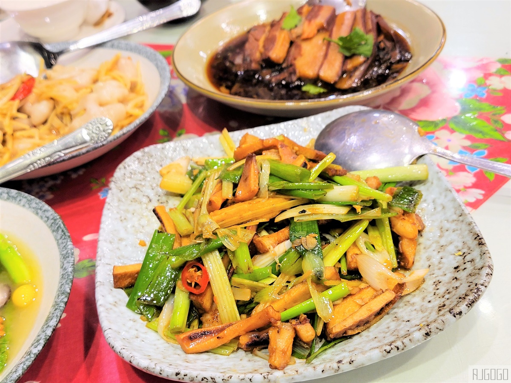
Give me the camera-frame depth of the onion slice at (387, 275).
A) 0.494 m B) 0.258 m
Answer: B
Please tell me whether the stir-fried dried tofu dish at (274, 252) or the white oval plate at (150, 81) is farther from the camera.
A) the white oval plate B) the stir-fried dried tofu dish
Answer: A
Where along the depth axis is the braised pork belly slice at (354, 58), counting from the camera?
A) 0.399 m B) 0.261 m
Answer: A
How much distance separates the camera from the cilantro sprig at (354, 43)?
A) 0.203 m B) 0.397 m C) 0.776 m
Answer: B
